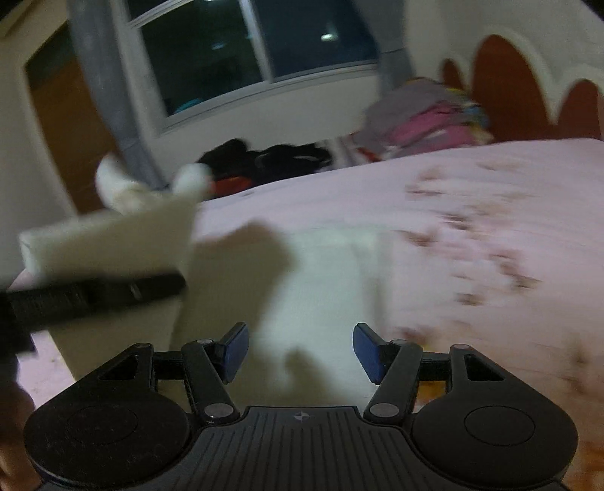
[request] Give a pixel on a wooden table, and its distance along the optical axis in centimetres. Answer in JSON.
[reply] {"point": null, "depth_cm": null}
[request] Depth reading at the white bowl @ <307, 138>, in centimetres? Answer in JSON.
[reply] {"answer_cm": null}
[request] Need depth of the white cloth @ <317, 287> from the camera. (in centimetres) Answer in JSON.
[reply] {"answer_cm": 25.9}
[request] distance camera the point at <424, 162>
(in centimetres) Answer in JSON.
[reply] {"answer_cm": 41.9}
